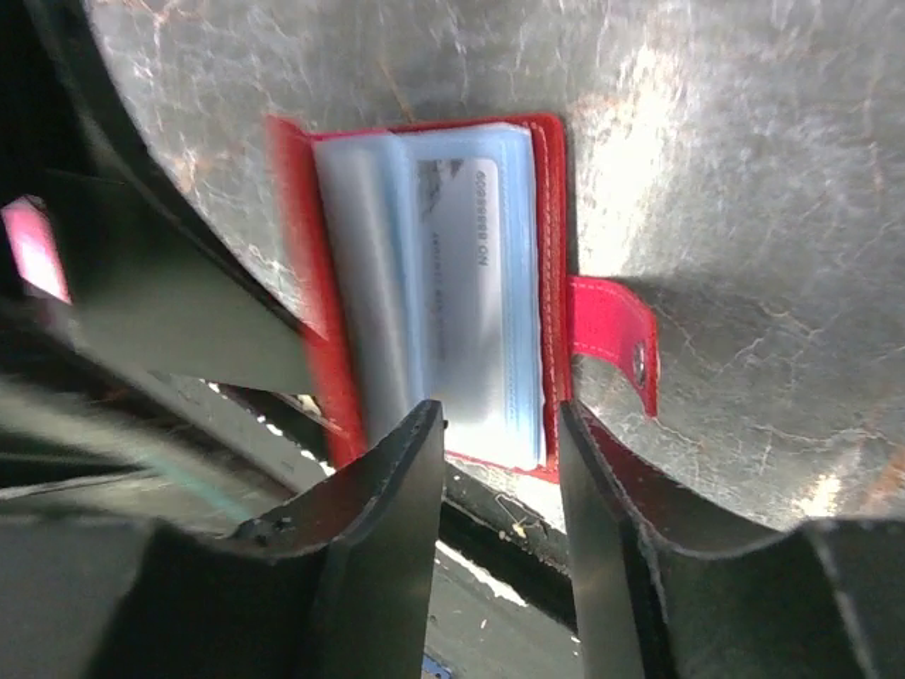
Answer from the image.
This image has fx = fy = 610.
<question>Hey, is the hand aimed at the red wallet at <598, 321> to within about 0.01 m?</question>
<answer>No</answer>
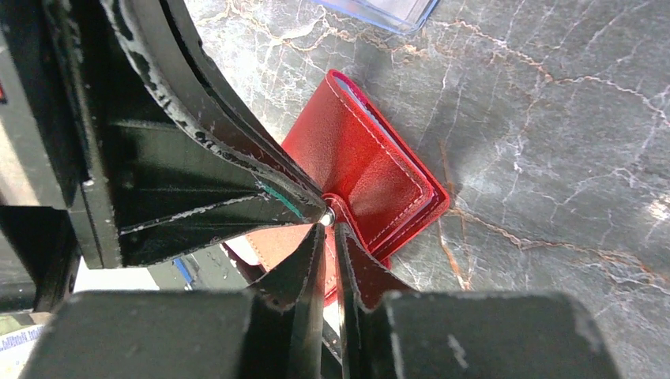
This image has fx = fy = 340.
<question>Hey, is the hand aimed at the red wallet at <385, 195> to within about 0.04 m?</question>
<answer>Yes</answer>
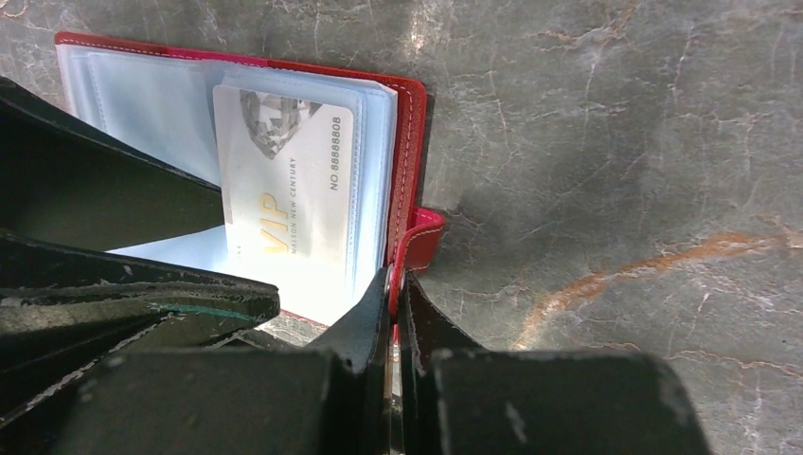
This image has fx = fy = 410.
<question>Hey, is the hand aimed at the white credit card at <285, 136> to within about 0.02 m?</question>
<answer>No</answer>
